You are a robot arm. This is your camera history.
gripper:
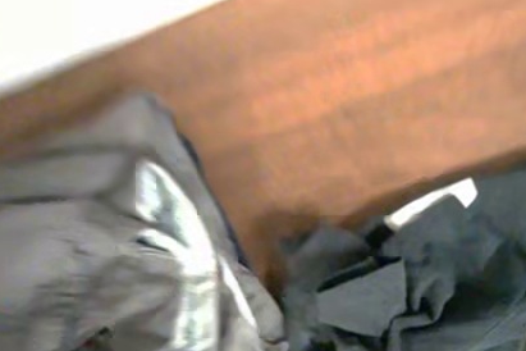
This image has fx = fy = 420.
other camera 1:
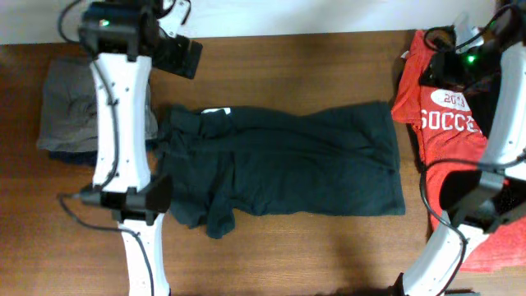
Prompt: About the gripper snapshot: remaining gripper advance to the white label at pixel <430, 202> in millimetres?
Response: 249

